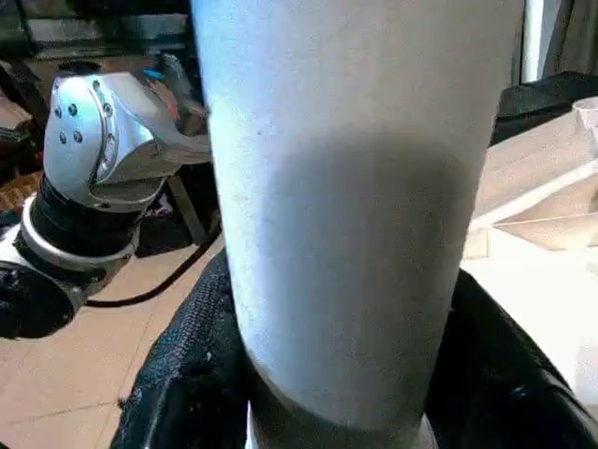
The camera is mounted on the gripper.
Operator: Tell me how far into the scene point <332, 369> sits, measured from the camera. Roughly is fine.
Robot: roughly 6 cm
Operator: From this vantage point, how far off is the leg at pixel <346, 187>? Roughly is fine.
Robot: roughly 5 cm
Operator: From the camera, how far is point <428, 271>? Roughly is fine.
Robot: roughly 6 cm
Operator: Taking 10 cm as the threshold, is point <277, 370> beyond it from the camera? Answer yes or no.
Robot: no
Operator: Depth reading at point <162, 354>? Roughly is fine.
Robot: roughly 6 cm
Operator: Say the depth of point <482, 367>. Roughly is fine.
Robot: roughly 7 cm
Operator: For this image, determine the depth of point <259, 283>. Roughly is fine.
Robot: roughly 6 cm
